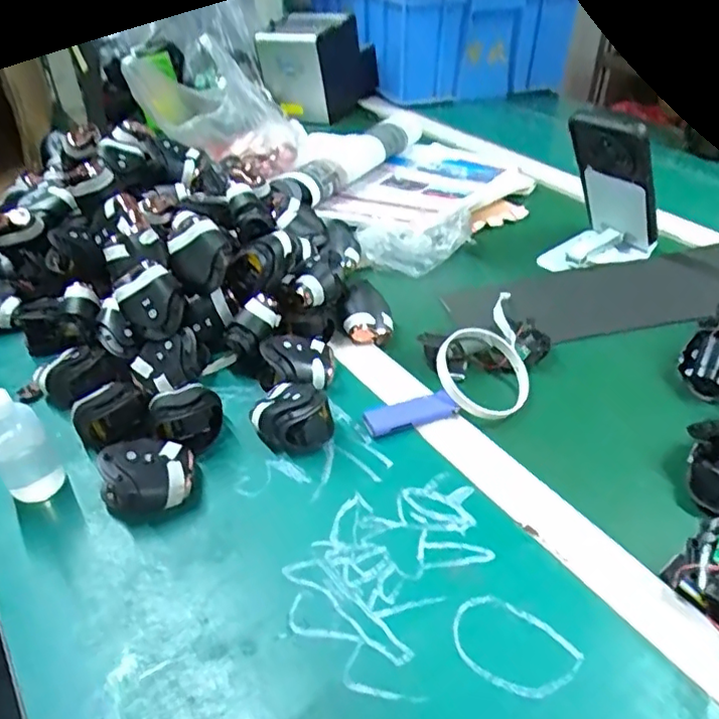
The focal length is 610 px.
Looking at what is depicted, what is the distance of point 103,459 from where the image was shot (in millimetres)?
415

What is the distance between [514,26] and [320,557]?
1.069 metres

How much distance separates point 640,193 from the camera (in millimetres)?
646

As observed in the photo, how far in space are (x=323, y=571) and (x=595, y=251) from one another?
484 mm

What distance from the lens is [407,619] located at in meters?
0.365

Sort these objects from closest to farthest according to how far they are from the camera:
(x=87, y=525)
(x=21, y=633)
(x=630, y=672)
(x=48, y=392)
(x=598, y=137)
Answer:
(x=630, y=672) → (x=21, y=633) → (x=87, y=525) → (x=48, y=392) → (x=598, y=137)

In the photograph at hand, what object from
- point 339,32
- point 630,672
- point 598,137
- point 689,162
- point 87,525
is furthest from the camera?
point 339,32

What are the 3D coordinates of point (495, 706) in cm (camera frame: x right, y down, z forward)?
(7.3, 18.5, 32.5)

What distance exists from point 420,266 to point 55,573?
0.465m

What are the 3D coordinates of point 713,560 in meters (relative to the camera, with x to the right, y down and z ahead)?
(0.214, 0.121, 0.369)

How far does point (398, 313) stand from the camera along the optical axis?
63.9cm

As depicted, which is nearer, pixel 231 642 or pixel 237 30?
pixel 231 642

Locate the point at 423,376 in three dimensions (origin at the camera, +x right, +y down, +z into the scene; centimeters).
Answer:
(6.5, 1.7, 62.3)

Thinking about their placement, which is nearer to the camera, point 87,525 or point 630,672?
point 630,672

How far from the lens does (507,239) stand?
2.414ft

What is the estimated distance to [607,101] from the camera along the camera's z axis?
2.129 metres

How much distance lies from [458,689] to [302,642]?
9.1 cm

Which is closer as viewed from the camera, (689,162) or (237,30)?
(689,162)

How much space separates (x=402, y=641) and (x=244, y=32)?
1.119 m

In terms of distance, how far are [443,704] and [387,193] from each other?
64.0 centimetres

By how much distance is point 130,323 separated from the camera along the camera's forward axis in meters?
0.517

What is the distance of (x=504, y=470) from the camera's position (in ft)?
1.515

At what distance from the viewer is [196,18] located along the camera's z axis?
1234 millimetres
